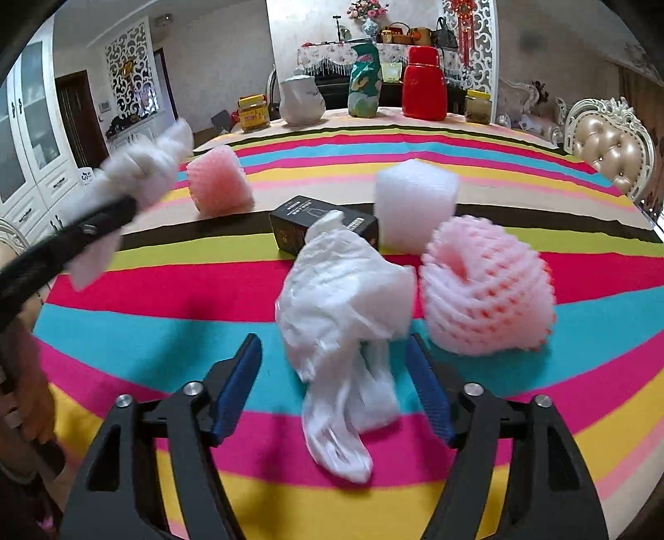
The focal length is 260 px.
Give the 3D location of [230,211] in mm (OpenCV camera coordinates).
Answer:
(-131, -78, 298)

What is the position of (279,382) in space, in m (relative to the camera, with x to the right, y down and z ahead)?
(-0.033, 0.066, 0.143)

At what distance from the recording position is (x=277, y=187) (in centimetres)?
33.3

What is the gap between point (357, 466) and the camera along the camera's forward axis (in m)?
0.091

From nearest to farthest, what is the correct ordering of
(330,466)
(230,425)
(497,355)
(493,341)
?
(230,425), (330,466), (493,341), (497,355)

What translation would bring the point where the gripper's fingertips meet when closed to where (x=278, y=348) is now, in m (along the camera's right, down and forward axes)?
(-0.038, 0.012, 0.031)

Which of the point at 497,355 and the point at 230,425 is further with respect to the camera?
the point at 497,355

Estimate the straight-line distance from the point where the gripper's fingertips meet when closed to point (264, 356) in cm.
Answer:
5.6

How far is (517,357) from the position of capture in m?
0.132

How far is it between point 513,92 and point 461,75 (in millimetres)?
950

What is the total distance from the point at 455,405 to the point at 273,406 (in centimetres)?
10.4

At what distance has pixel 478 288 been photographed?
0.367 ft

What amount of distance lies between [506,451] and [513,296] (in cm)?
8.9

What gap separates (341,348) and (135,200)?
0.150 metres

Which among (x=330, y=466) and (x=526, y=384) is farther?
(x=526, y=384)

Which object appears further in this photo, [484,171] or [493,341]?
[484,171]

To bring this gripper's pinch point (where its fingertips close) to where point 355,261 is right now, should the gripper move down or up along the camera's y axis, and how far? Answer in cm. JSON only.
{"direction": "up", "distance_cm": 4.2}

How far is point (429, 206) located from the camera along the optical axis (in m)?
0.171

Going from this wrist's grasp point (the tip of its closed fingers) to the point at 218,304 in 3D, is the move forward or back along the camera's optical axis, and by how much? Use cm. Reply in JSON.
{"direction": "forward", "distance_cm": 6.2}

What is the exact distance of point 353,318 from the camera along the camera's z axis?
110 mm

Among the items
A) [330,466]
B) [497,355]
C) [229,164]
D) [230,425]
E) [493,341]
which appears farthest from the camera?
[229,164]

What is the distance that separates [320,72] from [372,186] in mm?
2204

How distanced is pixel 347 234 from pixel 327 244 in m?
0.012

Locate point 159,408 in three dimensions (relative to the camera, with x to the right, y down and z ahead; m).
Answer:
(-0.061, 0.047, 0.064)

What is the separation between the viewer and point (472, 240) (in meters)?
0.123

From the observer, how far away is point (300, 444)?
0.377ft

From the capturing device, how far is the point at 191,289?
0.207 meters
